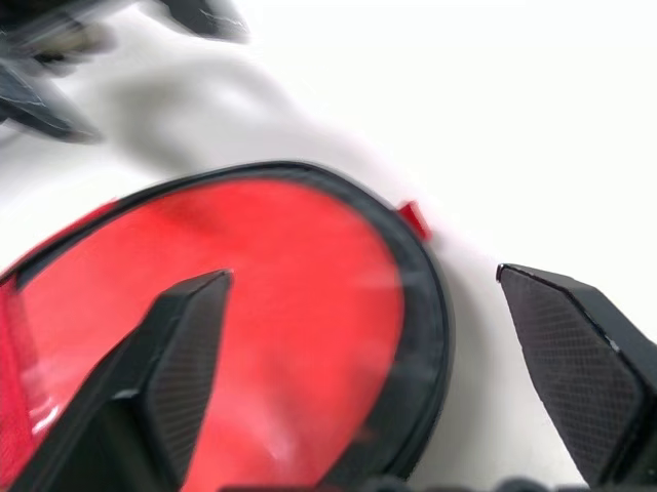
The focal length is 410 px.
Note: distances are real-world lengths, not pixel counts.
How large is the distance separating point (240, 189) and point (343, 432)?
127 millimetres

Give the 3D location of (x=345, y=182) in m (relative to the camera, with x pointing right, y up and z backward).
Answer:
(0.011, 0.031, -0.202)

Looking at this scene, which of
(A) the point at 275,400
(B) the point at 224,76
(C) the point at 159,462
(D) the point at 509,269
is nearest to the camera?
(C) the point at 159,462

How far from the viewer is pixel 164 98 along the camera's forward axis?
0.28 m

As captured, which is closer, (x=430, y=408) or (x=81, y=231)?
(x=430, y=408)

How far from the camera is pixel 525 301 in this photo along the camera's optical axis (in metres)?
0.09

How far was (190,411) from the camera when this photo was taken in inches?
2.83

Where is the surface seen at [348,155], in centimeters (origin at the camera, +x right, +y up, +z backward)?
(1.5, 5.4, -24.1)

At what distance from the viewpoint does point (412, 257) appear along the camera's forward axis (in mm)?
173

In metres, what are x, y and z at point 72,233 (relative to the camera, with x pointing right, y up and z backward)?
(-0.128, 0.006, -0.205)

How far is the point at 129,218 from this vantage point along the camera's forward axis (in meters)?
0.20

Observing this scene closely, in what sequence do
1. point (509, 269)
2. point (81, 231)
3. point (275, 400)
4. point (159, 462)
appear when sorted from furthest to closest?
point (81, 231)
point (275, 400)
point (509, 269)
point (159, 462)

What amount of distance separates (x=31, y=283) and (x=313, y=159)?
6.20 inches

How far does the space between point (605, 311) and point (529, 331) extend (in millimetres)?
20

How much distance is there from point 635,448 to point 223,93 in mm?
286

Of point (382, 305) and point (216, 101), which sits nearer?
point (382, 305)

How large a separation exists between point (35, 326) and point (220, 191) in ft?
0.34

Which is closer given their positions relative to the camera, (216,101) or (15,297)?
(15,297)

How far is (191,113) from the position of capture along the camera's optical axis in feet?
0.89

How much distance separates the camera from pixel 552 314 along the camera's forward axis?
0.08 meters

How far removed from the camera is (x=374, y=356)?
0.15 m

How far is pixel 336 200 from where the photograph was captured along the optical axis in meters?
0.20

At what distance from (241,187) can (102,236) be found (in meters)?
0.07
